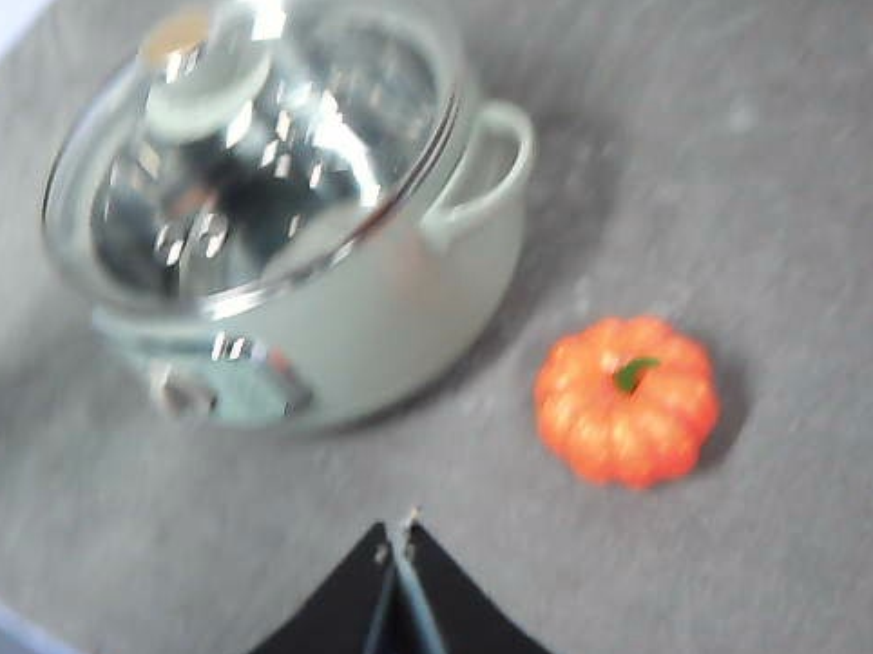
Sweeping the orange pumpkin closer to the lid: fingers go on which side of the orange pumpkin, left or right, in the camera view?
right

If a spotlight crossed the photo starting at the left edge, would it light the lid after or before lighting the centre?
before

For someone facing the lens head-on, which arm, left or right, would have to reach across their body to touch the orange pumpkin?
right

If this photo were printed across a two-page spread, which page would the pot @ (283, 201) be on, right or left?
left

Suppose the picture is drawn on a screen starting at its bottom row. Which shows up first, the lid or the orange pumpkin?
the orange pumpkin

